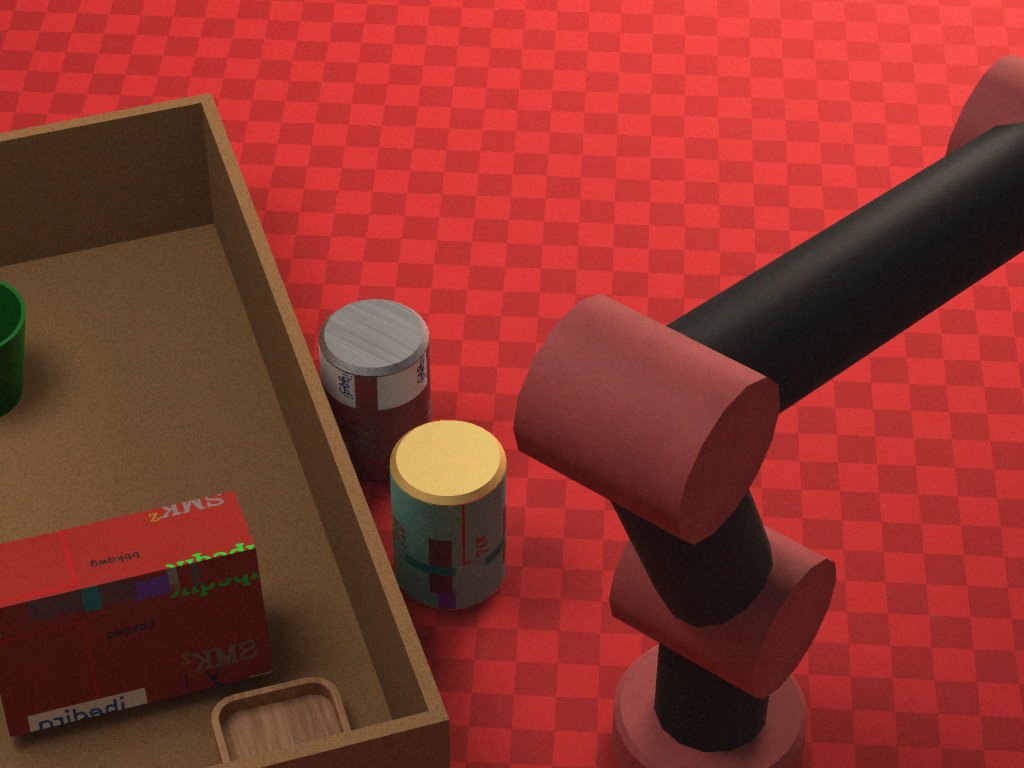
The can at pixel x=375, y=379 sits 1.62 m from the camera.
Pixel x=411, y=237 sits 1.88 m from the camera.
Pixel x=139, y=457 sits 1.71 m from the camera.
